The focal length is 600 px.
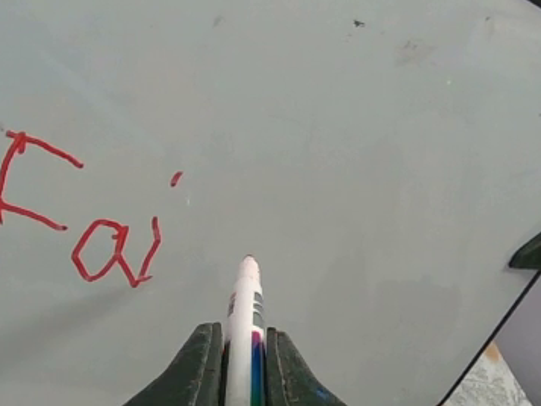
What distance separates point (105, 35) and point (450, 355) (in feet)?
1.144

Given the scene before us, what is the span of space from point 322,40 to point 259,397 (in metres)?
0.147

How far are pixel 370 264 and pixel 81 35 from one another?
0.633ft

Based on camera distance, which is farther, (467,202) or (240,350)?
(467,202)

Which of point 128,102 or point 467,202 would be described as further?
point 467,202

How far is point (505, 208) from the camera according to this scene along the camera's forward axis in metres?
0.353

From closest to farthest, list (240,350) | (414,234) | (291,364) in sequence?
(291,364), (240,350), (414,234)

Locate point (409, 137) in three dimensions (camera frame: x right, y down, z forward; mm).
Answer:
(63, -29, 276)

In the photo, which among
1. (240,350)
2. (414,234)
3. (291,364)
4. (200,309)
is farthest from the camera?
(414,234)

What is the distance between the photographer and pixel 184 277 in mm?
249

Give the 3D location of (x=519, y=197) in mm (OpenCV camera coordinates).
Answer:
(145, -3, 354)

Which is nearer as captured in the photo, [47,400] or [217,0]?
[217,0]

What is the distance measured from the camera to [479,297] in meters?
0.401

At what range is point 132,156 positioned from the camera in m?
0.206

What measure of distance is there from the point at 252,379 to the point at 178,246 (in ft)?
0.411

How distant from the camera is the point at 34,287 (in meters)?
0.211

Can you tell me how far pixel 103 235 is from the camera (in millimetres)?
217

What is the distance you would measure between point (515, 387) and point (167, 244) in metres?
0.637

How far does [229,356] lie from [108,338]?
12.9 centimetres

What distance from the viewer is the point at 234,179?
0.774 feet

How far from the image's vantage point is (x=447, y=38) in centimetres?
25.5

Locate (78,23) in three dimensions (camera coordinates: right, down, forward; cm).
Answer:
(-5.5, -5.1, 17.4)

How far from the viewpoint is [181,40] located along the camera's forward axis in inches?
7.60
